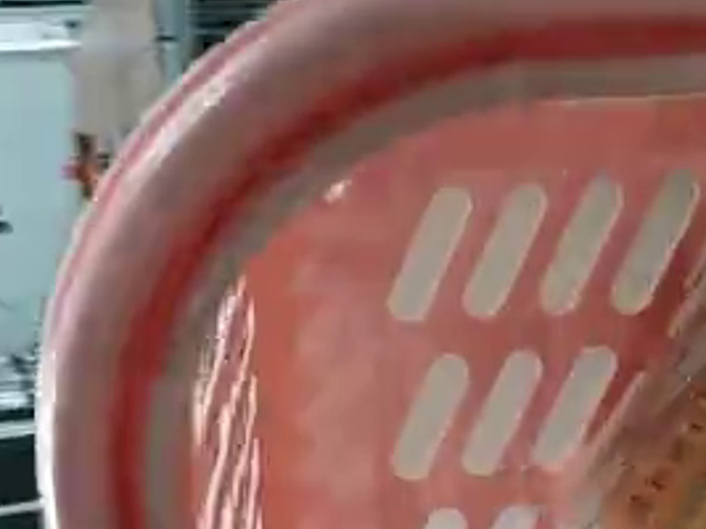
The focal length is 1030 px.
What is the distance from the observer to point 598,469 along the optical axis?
0.27m

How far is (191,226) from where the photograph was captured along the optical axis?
3.44 inches

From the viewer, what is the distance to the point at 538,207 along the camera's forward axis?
0.809 ft

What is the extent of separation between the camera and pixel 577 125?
9.53 inches

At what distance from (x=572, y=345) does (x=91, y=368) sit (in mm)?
188

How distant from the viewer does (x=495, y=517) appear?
0.868 feet

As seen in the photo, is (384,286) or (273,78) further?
(384,286)

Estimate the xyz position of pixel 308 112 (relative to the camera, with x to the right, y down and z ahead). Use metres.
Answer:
(-0.004, -0.013, 0.088)

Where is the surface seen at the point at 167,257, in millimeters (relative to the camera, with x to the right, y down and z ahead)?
(-16, -1, 87)

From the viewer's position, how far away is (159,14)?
5.955 ft

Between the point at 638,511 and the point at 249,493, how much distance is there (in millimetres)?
102

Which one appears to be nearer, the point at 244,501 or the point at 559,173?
the point at 244,501

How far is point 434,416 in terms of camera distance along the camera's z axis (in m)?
0.26

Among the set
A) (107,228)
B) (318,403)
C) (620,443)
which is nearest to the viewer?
(107,228)

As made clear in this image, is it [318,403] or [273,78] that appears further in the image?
[318,403]

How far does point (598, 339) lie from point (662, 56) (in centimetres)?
17.7

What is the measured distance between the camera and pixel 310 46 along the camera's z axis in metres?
0.09

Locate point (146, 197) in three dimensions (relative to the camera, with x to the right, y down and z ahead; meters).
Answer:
(-0.018, -0.006, 0.087)

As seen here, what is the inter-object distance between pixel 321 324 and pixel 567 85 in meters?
0.15

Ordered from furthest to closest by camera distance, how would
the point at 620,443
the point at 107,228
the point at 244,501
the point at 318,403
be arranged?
the point at 620,443 → the point at 318,403 → the point at 244,501 → the point at 107,228

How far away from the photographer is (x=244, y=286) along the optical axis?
0.761 ft

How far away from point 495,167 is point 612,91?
6.01 inches
